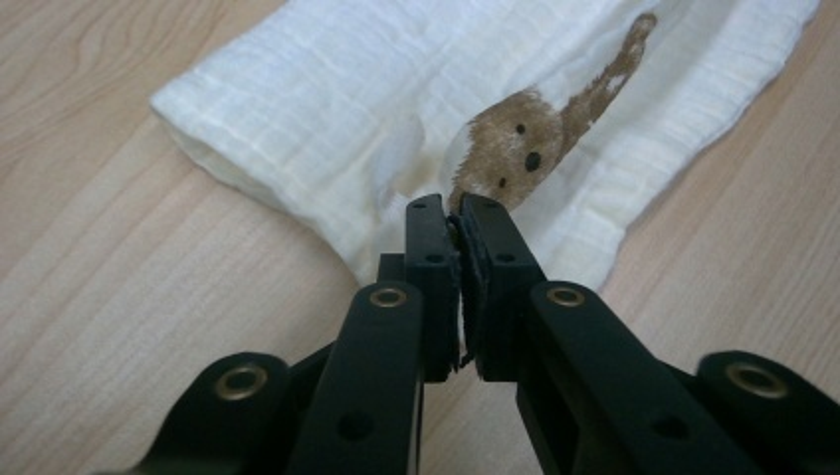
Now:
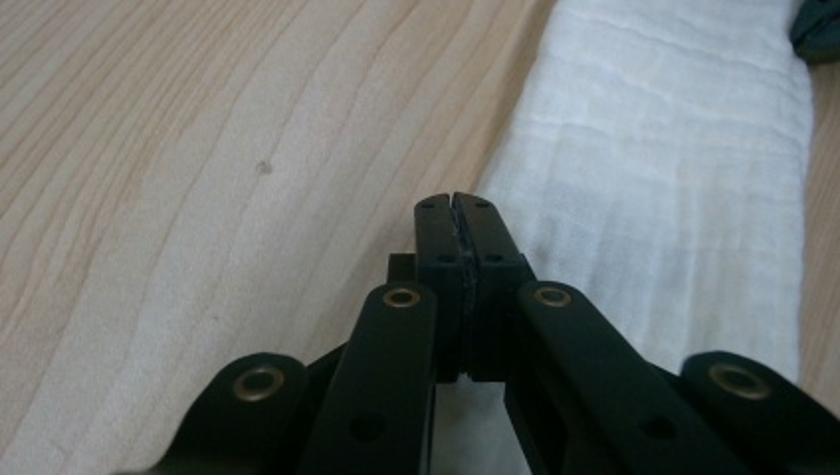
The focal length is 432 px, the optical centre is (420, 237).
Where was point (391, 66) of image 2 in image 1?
out of view
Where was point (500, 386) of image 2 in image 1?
on the gripper
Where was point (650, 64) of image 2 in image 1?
out of view
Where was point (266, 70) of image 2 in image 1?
out of view
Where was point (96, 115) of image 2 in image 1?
out of view
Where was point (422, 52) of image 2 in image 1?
out of view
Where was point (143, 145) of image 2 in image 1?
out of view
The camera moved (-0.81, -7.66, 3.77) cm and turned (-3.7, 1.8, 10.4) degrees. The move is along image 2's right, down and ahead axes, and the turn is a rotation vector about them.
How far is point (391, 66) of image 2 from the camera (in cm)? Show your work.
In image 1: out of view, so can't triangulate
Depth by eye ≈ 12.7 cm
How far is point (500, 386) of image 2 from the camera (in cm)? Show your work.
In image 1: it moves with the camera, so can't triangulate
Depth by eye ≈ 10.0 cm
